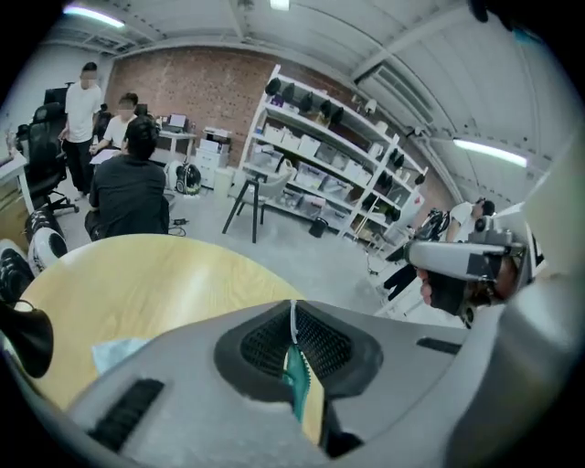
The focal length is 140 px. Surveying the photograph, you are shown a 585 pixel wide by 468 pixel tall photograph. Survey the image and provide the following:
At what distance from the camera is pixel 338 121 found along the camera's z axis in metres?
1.517

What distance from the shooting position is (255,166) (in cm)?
180.2

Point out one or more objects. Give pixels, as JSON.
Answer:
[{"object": "pouch", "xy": [299, 383]}]

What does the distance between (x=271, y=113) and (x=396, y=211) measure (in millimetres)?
2801

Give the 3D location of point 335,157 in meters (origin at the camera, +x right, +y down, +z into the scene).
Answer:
(0.635, -1.097, 1.823)

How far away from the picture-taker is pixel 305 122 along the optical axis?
155.6 cm

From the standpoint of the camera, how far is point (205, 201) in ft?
5.574

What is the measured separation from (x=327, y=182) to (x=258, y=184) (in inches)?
50.98

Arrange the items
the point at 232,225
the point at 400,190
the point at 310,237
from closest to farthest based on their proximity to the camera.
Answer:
the point at 232,225 < the point at 310,237 < the point at 400,190

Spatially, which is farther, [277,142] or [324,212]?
[324,212]

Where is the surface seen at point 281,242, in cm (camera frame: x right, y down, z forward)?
(-13.8, 12.3, 165.5)

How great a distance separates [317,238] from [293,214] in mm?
680

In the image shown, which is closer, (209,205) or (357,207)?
(209,205)

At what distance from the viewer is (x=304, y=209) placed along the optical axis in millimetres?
2158

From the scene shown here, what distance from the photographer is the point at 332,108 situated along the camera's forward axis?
4.748 feet

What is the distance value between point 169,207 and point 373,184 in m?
2.921

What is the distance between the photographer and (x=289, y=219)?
2243 millimetres

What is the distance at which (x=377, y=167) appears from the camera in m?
1.944
